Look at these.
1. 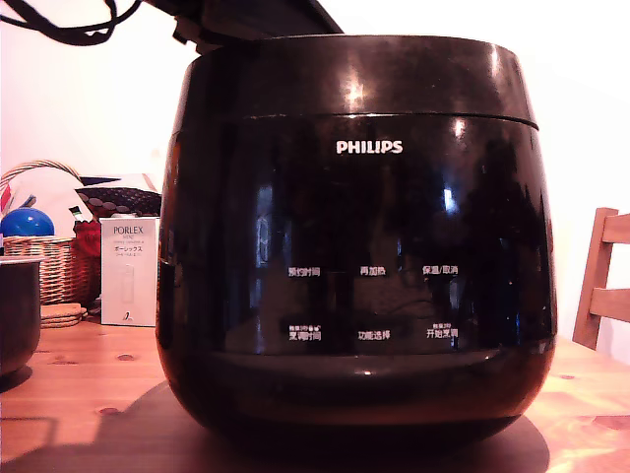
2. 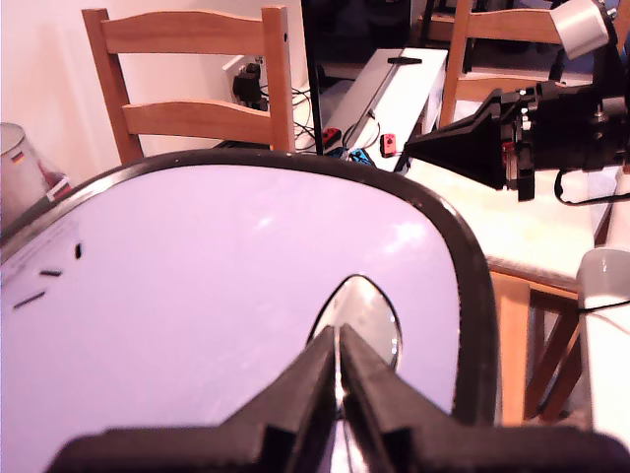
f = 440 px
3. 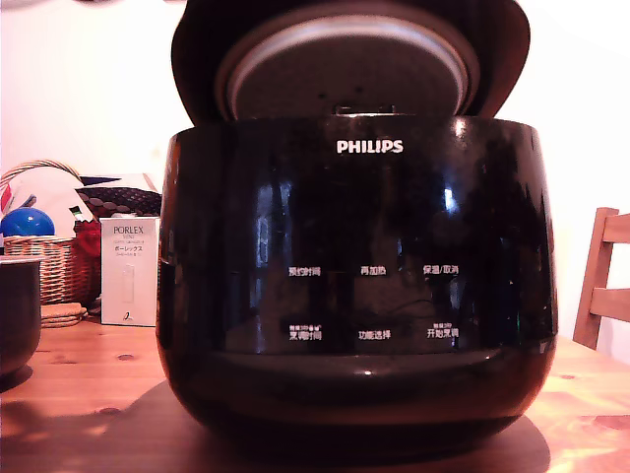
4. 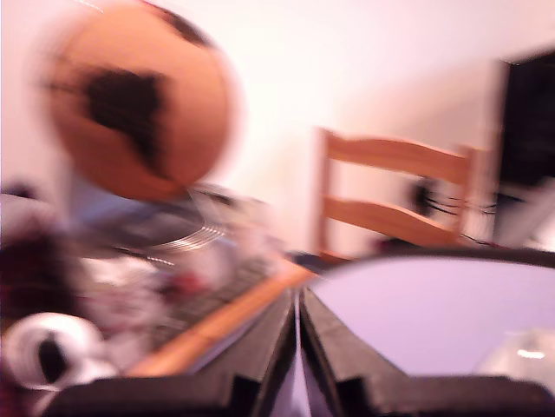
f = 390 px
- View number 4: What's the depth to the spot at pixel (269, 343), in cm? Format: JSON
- {"estimate_cm": 9.2}
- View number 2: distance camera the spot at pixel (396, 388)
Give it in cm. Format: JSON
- {"estimate_cm": 9.1}
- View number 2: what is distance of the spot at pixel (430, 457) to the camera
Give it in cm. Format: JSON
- {"estimate_cm": 5.3}
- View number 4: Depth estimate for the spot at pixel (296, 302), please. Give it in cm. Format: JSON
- {"estimate_cm": 11.7}
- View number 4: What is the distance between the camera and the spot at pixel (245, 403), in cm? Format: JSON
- {"estimate_cm": 6.5}
